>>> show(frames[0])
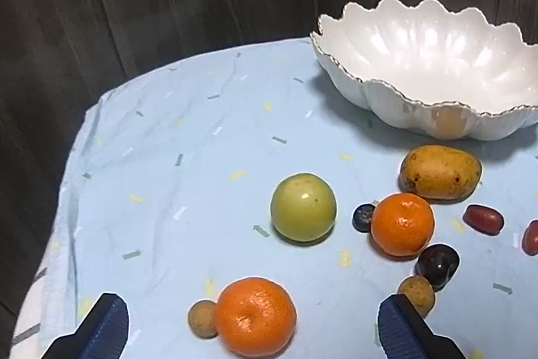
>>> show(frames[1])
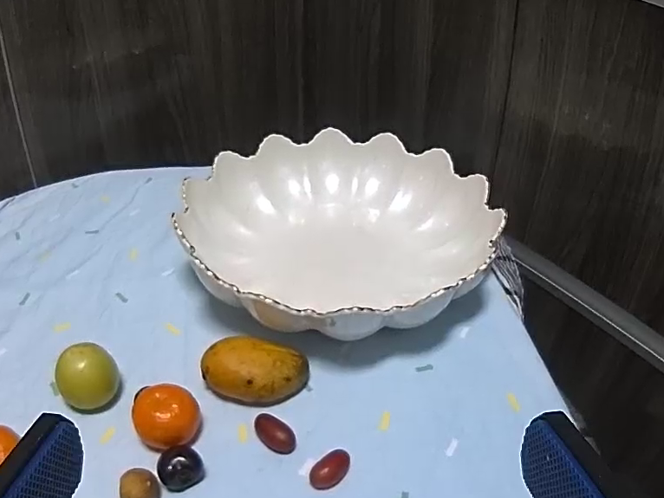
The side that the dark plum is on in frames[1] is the left.
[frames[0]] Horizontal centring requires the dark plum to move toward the left.
